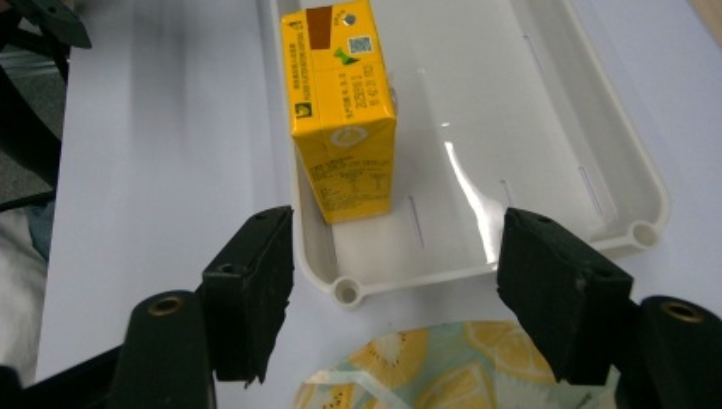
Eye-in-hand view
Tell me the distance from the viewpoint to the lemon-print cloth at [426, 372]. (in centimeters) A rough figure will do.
It's about 16 centimeters away.
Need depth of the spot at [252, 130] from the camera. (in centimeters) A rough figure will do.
The depth is 27 centimeters.
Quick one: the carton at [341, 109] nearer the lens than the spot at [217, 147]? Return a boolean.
True
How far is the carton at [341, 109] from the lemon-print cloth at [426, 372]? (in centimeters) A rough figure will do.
Best guess: 12 centimeters.
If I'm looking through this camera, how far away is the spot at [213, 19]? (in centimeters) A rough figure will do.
Approximately 31 centimeters.
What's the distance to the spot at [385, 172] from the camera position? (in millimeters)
About 183 millimeters.
